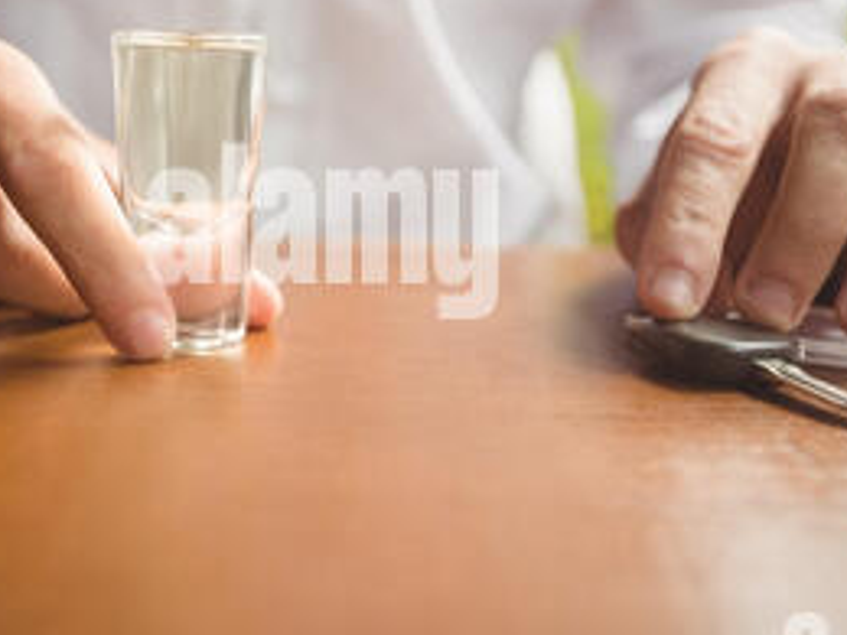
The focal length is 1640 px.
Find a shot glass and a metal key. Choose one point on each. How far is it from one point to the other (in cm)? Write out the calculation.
Shot glass: at (193, 170), depth ~ 50.1 cm
Metal key: at (763, 366), depth ~ 48.4 cm
Offset in the image plane ~ 18.0 cm
Depth offset = 50.1 - 48.4 = 1.7 cm
Distance = sqrt(offset in the image plane**2 + depth offset**2) = sqrt(18.0**2 + 1.7**2) = 18.1 cm
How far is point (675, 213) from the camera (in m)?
0.52
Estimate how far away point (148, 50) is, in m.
0.49
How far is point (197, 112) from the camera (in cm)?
49.4
